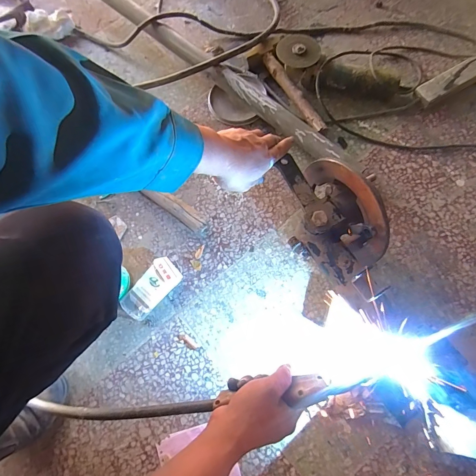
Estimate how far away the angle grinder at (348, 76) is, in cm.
75.0
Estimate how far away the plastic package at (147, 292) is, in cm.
63.5
